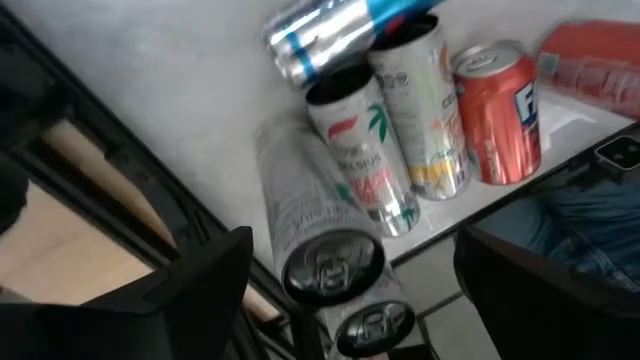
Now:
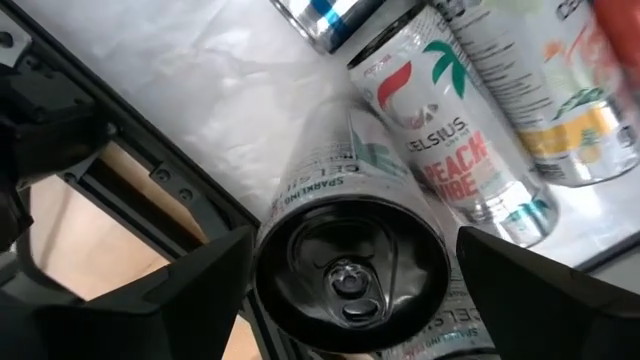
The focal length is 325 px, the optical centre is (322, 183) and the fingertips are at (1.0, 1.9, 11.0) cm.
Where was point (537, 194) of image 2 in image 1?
[411, 204]
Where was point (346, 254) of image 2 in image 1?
[332, 256]
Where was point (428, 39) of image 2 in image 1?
[370, 101]
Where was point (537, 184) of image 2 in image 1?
[412, 197]
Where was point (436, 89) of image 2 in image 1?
[369, 135]
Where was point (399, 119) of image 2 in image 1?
[339, 148]
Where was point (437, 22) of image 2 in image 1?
[377, 90]
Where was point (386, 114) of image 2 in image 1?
[330, 142]
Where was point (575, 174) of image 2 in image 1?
[431, 194]
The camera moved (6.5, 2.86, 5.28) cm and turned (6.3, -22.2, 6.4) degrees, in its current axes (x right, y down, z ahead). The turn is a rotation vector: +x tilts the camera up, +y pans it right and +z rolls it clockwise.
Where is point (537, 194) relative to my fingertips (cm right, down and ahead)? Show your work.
In image 1: (411, 204)
Lens distortion: too large to triangulate
Depth by eye ≈ 19.5 cm
Right of the camera = (x - centre x) × depth / focal length = (537 - 322) × 19.5 / 325 = 12.9 cm
Down from the camera = (y - centre y) × depth / focal length = (194 - 183) × 19.5 / 325 = 0.7 cm
Offset = (right, down, depth) - fingertips = (12.9, 0.7, 19.5) - (1.0, 1.9, 11.0) = (11.9, -1.2, 8.5) cm
Is that point where the fingertips would close? no
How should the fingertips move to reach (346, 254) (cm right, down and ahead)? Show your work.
In image 1: (332, 256)
Lens distortion: small
With the camera's turn undone = (332, 256) rotated by (-6.3, 22.2, -6.4) degrees = (481, 295)
Shift in x = 481 - 346 = 135 px
Pixels from centre = 481 - 322 = 159 px
Depth = (focal length × move right - pixels from centre × move ahead) / shift = (325 × 6.5 - 159 × 5.28) / 135 = (2112.5 - 839.52) / 135 = 1272.98 / 135 = 9.4 cm
Right of the camera = (x - centre x) × depth / focal length = (346 - 322) × 9.4 / 325 = 0.7 cm
Down from the camera = (y - centre y) × depth / focal length = (254 - 183) × 9.4 / 325 = 2.1 cm
Offset = (right, down, depth) - fingertips = (0.7, 2.1, 9.4) - (1.0, 1.9, 11.0) = (-0.3, 0.2, -1.6) cm
Is that point where the fingertips would close? yes
